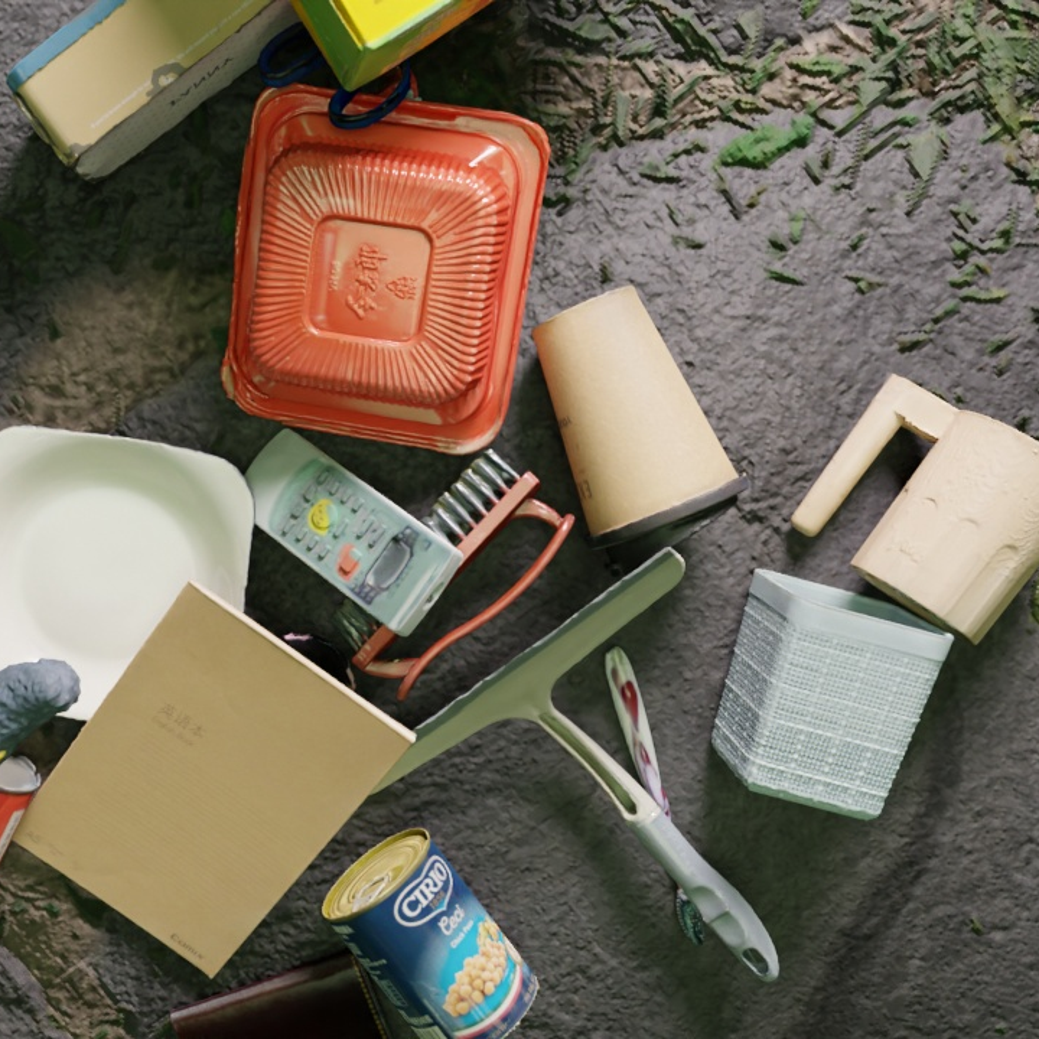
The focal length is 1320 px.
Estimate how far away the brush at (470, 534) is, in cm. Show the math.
Edge pixels: (533, 472), (369, 675)
Physical size across the line of sight ≈ 14.6 cm
Size in the image = √((533 - 369)² + (675 - 472)²) = 261 px
Distance from the camera = focal length × physical size / size in the image = 1320 × 14.6 / 261 = 73.8 cm
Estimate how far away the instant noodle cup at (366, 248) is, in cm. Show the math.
Edge pixels: (408, 100), (354, 437)
Physical size across the line of sight ≈ 18.2 cm
Size in the image = √((408 - 354)² + (437 - 100)²) = 341 px
Distance from the camera = focal length × physical size / size in the image = 1320 × 18.2 / 341 = 70.5 cm
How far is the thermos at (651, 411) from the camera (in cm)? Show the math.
Edge pixels: (556, 314), (684, 538)
Physical size across the line of sight ≈ 14.1 cm
Size in the image = √((684 - 556)² + (538 - 314)²) = 258 px
Distance from the camera = focal length × physical size / size in the image = 1320 × 14.1 / 258 = 72.1 cm
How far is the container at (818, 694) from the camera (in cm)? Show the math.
Edge pixels: (856, 593), (801, 803)
Physical size across the line of sight ≈ 12.1 cm
Size in the image = √((856 - 801)² + (803 - 593)²) = 217 px
Distance from the camera = focal length × physical size / size in the image = 1320 × 12.1 / 217 = 73.6 cm
